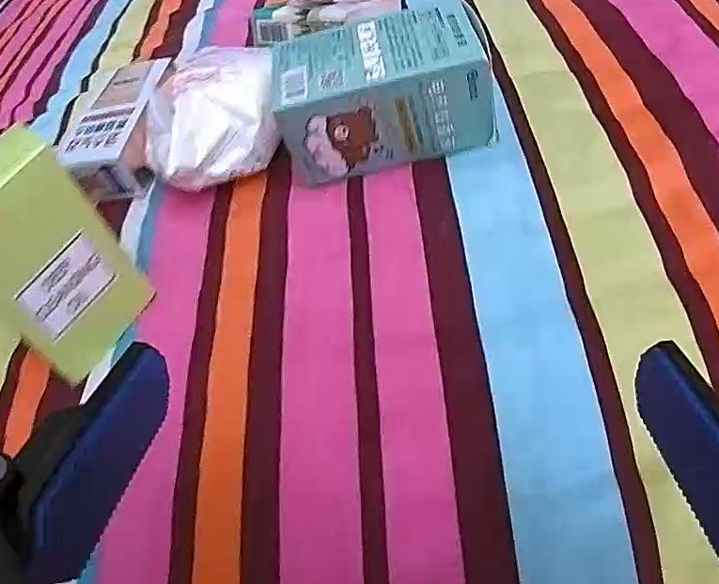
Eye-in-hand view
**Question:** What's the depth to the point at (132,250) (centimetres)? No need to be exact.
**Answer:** 25

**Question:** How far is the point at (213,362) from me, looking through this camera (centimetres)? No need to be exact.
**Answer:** 21

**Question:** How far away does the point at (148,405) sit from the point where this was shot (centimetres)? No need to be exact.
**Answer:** 10

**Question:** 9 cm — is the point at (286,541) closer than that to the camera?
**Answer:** No.

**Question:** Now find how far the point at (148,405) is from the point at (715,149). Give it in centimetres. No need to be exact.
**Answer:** 22

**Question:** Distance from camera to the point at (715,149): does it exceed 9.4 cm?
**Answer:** Yes.

